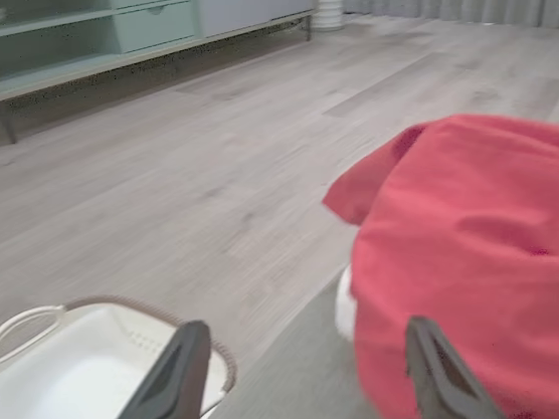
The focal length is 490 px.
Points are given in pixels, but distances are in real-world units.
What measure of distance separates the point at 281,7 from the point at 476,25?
1.453m

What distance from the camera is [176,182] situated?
1.408 meters

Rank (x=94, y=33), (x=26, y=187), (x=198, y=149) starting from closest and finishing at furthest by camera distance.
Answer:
1. (x=26, y=187)
2. (x=198, y=149)
3. (x=94, y=33)

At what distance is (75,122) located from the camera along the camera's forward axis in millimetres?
1932

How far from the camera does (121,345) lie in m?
0.673

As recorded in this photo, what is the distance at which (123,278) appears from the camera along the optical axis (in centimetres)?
100.7

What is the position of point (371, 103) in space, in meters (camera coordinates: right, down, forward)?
(0.353, -0.397, 1.948)

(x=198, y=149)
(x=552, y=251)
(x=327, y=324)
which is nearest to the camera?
(x=552, y=251)

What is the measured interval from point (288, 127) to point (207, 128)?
0.282m

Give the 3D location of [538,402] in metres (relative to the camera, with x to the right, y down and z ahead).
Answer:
(0.091, 0.067, 0.159)

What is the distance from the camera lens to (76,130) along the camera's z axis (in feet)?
6.059

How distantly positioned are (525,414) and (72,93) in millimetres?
2416

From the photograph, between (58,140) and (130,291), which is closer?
(130,291)

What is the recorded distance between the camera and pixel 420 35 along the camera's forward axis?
3.195 meters

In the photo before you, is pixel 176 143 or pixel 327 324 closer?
pixel 327 324

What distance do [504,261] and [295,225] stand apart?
3.212 ft

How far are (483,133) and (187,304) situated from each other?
77.7 centimetres

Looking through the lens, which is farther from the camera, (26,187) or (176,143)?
(176,143)

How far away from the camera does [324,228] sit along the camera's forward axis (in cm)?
113.3

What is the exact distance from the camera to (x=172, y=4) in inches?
86.52

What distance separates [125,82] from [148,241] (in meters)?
1.516

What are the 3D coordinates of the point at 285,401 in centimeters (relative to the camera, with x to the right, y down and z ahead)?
(0.3, 10.0, 24.5)

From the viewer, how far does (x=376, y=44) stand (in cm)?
295.9
